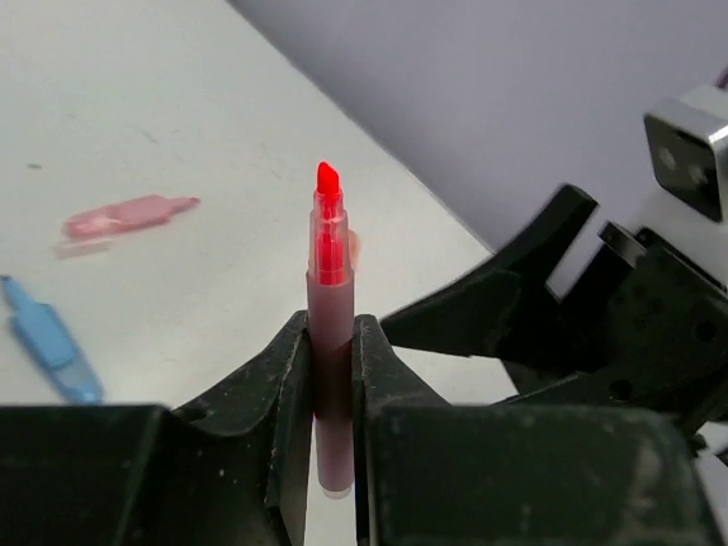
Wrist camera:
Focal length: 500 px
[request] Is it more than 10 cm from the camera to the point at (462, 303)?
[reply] Yep.
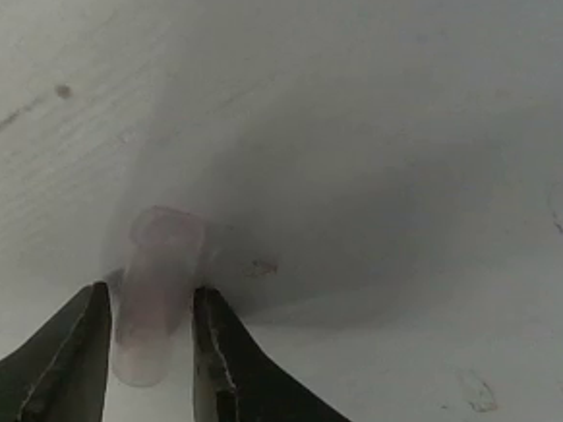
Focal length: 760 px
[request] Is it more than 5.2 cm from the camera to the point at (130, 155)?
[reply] Yep.
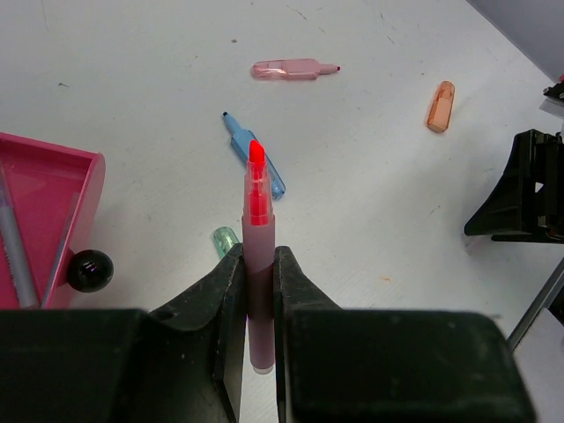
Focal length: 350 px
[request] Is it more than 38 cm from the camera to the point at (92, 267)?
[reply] Nope.
